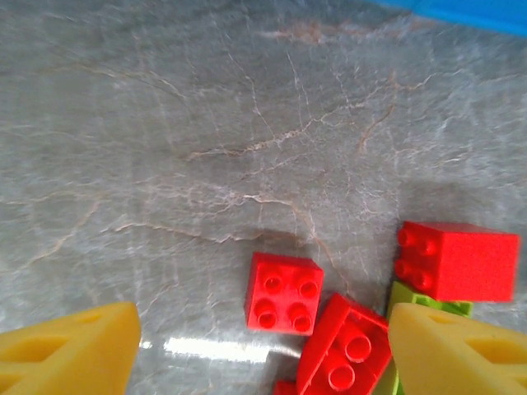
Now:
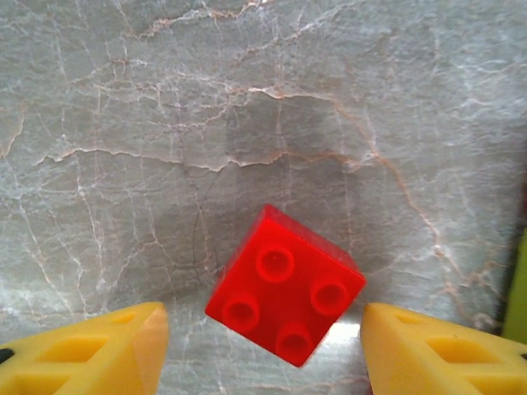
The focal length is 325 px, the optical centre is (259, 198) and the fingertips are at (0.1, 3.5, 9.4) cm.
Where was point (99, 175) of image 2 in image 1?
[144, 241]
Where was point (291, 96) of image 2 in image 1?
[268, 201]
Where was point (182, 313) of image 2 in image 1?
[189, 332]
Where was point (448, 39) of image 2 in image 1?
[354, 177]
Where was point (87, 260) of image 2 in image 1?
[128, 296]
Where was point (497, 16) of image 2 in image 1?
[378, 168]
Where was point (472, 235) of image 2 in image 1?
[366, 285]
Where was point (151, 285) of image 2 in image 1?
[170, 313]
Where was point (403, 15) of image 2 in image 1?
[331, 162]
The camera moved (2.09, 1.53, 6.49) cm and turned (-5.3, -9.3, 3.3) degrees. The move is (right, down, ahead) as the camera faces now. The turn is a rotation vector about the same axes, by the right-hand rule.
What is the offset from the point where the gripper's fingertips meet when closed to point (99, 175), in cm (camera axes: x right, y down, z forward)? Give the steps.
Same point in image 1: (144, 241)
Lens distortion: small
With the camera's turn undone = (144, 241) rotated by (5.3, 9.3, -3.3) degrees = (203, 214)
Shift in x = 203 - 99 = 104 px
Pixels from centre = 203 - 259 = -56 px
Depth = (focal length * move right - pixels from centre * move ahead) / shift = (325 * 2.09 - (-56) * 6.49) / 104 = (679.25 - (-363.44)) / 104 = 1042.69 / 104 = 10.0 cm
Right of the camera = (x - centre x) * depth / focal length = (99 - 259) * 10.0 / 325 = -4.9 cm
Down from the camera = (y - centre y) * depth / focal length = (175 - 198) * 10.0 / 325 = -0.7 cm
Offset = (right, down, depth) - fingertips = (-4.9, -0.7, 10.0) - (0.1, 3.5, 9.4) = (-5.0, -4.2, 0.6) cm
Between the fingers? no
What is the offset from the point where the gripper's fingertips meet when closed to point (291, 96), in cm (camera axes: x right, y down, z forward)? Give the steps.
Same point in image 1: (268, 201)
Lens distortion: small
With the camera's turn undone = (268, 201) rotated by (5.3, 9.3, -3.3) degrees = (321, 169)
Shift in y = 169 - 96 = 73 px
Pixels from centre = 169 - 198 = -29 px
Depth = (focal length * move down - pixels from centre * move ahead) / shift = (325 * 1.53 - (-29) * 6.49) / 73 = (497.25 - (-188.21)) / 73 = 685.46 / 73 = 9.4 cm
Right of the camera = (x - centre x) * depth / focal length = (291 - 259) * 9.4 / 325 = 0.9 cm
Down from the camera = (y - centre y) * depth / focal length = (96 - 198) * 9.4 / 325 = -3.0 cm
Offset = (right, down, depth) - fingertips = (0.9, -3.0, 9.4) - (0.1, 3.5, 9.4) = (0.8, -6.5, 0.0) cm
Between the fingers? no
